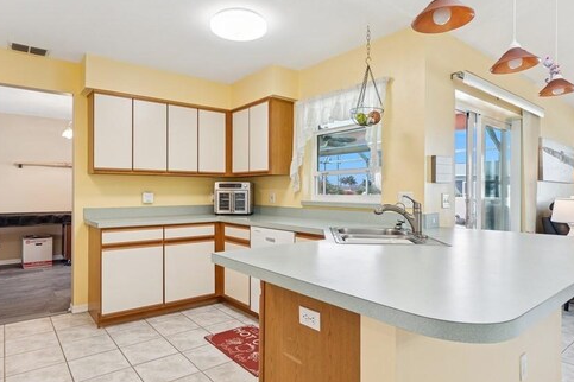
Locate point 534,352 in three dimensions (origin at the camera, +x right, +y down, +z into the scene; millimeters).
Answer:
(1243, 818, 1867)

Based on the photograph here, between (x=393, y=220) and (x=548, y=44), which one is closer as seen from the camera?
(x=393, y=220)

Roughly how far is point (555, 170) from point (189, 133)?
5102mm

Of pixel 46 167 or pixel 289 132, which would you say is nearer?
pixel 289 132

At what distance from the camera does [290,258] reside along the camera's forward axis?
144 centimetres

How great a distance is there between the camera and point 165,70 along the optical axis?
12.3 feet

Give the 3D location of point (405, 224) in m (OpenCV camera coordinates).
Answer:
(0.88, 0.25, 2.70)

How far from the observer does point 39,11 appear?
8.24ft

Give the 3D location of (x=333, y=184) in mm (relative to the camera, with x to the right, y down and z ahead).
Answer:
(458, -65, 3607)

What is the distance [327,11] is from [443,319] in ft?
7.90

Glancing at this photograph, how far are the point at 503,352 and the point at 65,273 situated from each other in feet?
17.6

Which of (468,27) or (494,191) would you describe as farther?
(494,191)

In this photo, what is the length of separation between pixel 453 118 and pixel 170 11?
2382 millimetres

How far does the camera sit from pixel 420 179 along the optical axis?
9.10ft

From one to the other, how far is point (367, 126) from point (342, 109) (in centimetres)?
46

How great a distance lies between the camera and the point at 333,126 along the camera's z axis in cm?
349

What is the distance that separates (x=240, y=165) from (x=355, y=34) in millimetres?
1832

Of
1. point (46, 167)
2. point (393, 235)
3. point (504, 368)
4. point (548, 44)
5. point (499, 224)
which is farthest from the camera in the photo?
point (46, 167)

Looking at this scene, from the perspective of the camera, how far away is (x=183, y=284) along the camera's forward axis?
3.52 meters

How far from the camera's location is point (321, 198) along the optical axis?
11.8ft

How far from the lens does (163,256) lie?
3376 mm

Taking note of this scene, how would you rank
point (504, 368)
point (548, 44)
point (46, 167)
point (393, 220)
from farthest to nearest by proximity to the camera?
point (46, 167), point (548, 44), point (393, 220), point (504, 368)

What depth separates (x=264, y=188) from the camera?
426 centimetres
